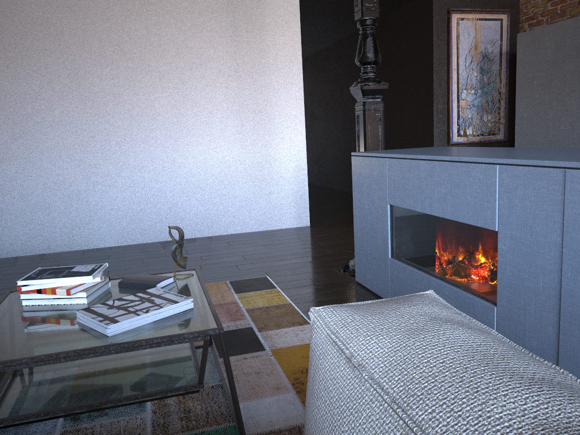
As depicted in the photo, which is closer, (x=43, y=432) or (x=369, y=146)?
(x=43, y=432)

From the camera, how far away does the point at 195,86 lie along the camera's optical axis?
485 centimetres

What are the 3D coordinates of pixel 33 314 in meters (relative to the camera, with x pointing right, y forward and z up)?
(-0.88, 1.72, -0.32)

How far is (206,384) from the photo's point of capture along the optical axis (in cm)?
199

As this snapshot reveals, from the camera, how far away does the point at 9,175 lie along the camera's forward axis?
452 centimetres

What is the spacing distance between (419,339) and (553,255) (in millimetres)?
1109

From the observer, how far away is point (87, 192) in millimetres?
4726

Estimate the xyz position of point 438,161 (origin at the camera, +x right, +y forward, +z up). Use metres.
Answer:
(0.65, 2.20, 0.26)

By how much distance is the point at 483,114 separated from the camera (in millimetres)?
5710

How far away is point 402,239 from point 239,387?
1174 mm

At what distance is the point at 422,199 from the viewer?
2.36 m

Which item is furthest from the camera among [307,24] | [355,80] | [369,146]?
[355,80]

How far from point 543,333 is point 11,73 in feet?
15.0

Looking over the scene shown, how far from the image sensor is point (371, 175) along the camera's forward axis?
287 cm

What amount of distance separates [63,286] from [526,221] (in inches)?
64.8

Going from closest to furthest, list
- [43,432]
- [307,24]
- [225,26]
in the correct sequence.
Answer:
[43,432]
[225,26]
[307,24]

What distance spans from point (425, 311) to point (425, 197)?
156 cm

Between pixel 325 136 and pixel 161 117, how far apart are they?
462 centimetres

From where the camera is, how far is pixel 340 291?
309cm

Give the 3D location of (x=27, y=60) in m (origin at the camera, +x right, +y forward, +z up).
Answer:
(-2.31, 4.43, 1.41)

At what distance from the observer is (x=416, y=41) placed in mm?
5790

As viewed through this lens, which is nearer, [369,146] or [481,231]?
[481,231]

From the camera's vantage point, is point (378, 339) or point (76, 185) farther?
point (76, 185)
